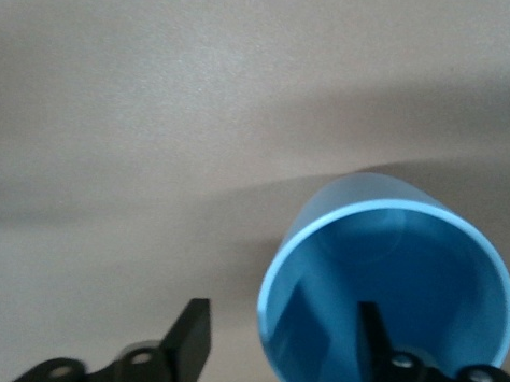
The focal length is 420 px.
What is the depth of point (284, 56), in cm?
21.3
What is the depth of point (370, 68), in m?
0.21
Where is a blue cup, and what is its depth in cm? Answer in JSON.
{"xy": [371, 239], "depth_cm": 23.2}
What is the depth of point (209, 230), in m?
0.23
